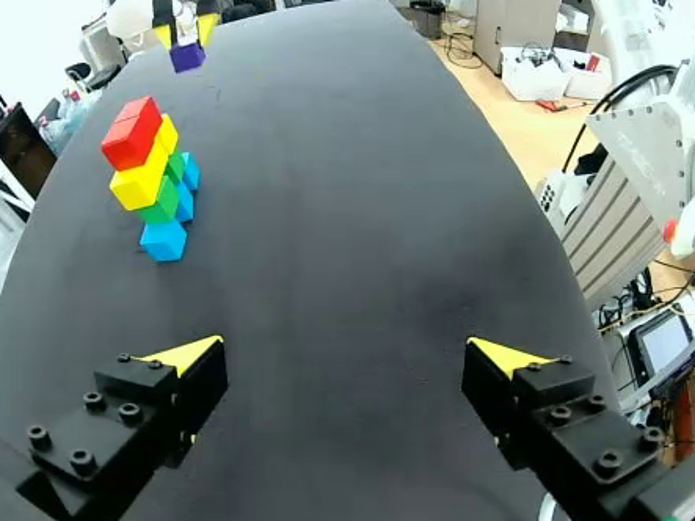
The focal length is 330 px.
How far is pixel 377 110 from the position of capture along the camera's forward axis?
0.36 meters

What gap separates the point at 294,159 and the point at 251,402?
239mm

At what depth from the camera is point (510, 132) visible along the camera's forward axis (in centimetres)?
144.0

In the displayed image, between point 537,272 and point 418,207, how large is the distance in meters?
0.12

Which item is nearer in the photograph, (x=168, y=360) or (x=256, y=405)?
(x=168, y=360)

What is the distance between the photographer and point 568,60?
1451mm

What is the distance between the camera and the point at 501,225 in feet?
0.87

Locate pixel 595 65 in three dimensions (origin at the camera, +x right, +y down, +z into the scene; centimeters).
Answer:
(159.1, -116.7, 136.7)

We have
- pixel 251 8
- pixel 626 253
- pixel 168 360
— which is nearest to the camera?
pixel 168 360

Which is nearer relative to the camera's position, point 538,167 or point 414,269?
point 414,269

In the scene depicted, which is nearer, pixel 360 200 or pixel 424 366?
pixel 424 366

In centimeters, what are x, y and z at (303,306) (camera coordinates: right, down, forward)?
(-3.3, 3.5, 24.7)

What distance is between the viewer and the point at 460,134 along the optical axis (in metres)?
0.33

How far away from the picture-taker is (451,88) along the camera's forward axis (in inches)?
14.97

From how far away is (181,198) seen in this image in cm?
28.3

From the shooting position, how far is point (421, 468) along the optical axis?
0.18 metres

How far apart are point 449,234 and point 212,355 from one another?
0.722ft

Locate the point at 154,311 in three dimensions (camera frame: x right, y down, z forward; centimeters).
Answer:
(-16.8, 4.9, 25.3)

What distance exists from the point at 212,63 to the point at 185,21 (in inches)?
73.34

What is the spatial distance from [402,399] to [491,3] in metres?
2.15

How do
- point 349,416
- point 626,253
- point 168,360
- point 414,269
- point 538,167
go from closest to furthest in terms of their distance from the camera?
1. point 168,360
2. point 349,416
3. point 414,269
4. point 626,253
5. point 538,167

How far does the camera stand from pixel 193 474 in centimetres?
18.3

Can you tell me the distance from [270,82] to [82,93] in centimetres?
206.6
